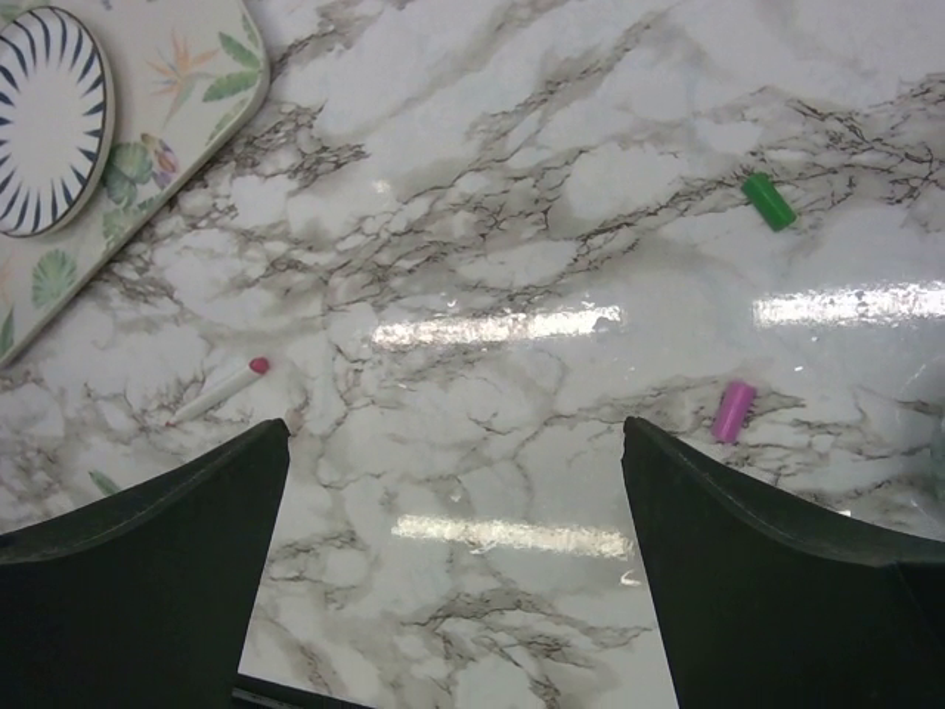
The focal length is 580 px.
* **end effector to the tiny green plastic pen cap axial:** 17.3cm
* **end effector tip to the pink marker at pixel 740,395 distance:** 20.3cm
